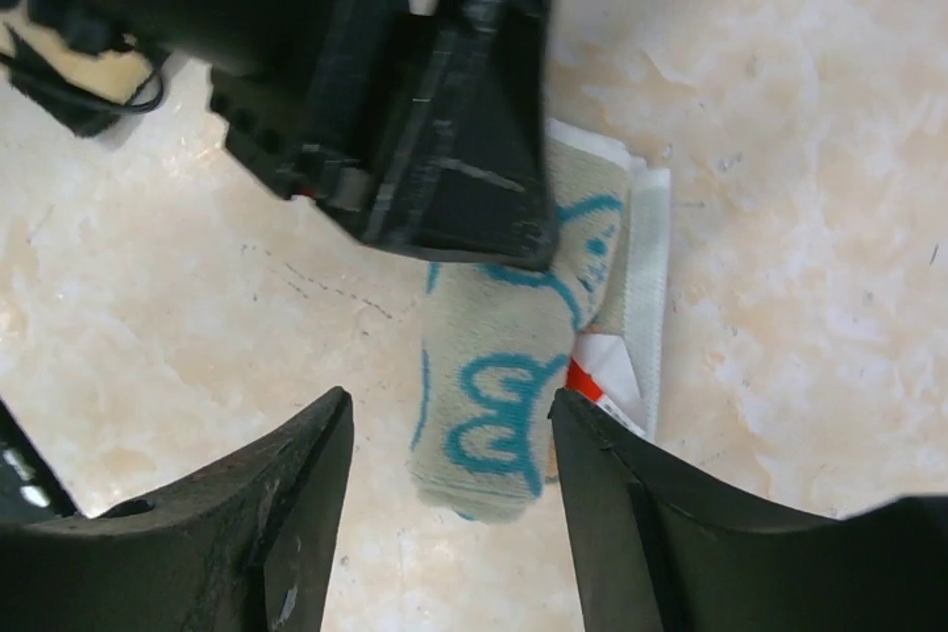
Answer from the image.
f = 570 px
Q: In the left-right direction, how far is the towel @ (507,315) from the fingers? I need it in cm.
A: It comes to 1.5 centimeters right.
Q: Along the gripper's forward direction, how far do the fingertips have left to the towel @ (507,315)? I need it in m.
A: Still 0.038 meters.
